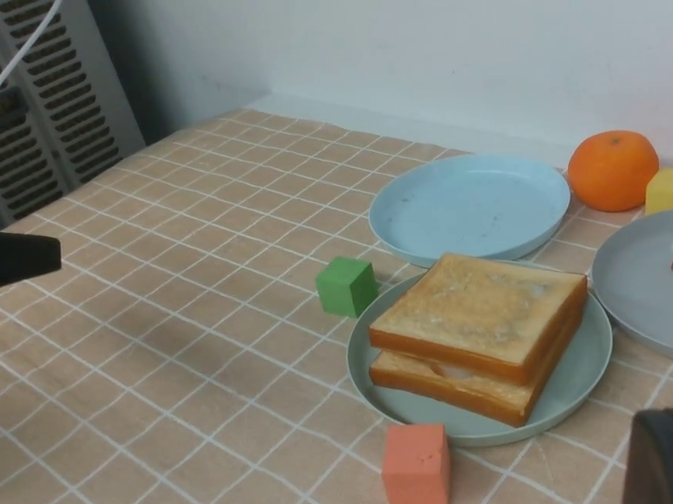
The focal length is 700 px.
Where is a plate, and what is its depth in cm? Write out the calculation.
Position in the image: (477, 204)
Endpoints: (369, 218), (569, 200)
Size in the image = sqrt((569 - 369)**2 + (218 - 200)**2) = 201 px
True size ~ 18.5 cm
Depth = focal length * true size / size in the image = 700 * 18.5 / 201 = 64.4 cm
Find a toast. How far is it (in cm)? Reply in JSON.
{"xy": [477, 319], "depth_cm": 47.5}
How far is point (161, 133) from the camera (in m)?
1.291
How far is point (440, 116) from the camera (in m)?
0.839
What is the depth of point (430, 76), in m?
0.816
